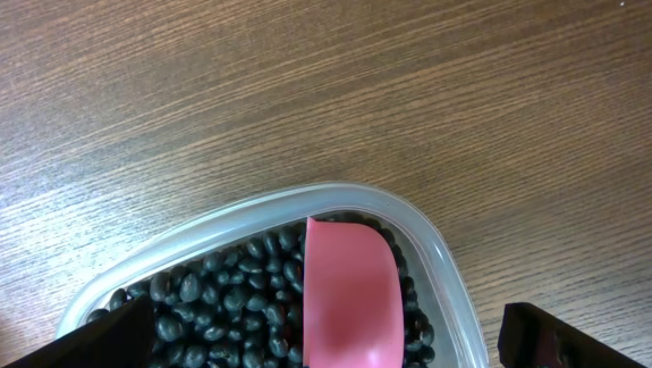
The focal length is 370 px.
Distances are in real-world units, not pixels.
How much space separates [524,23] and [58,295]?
0.313 m

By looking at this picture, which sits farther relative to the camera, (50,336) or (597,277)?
(50,336)

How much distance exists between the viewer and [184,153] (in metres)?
0.215

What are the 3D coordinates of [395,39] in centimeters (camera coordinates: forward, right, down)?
(20.5, 3.9, -8.1)

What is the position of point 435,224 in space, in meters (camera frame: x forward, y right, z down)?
(0.203, 0.061, 0.022)

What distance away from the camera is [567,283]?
19.7cm

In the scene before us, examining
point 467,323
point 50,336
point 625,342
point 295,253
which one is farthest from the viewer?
point 50,336

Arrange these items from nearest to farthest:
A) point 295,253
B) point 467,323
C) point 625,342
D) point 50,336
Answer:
point 467,323 → point 295,253 → point 625,342 → point 50,336

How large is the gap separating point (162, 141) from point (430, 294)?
0.555ft

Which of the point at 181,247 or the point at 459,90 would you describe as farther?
the point at 459,90

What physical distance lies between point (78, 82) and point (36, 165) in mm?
56

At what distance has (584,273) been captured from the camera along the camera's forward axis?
0.196 metres

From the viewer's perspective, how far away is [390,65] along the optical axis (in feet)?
0.672

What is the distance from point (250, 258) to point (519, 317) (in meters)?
0.107

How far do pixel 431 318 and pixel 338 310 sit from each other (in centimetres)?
6.0

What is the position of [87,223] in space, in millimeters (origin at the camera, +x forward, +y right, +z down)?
(221, -142, 23)

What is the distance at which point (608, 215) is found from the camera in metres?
0.195

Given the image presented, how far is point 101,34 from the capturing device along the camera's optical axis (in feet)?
0.721

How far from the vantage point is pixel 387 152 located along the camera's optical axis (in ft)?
0.673

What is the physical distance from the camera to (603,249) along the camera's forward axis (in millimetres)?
195

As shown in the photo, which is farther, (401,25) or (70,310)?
(401,25)

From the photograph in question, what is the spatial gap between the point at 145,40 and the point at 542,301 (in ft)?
0.888

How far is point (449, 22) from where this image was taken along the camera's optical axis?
20.2cm
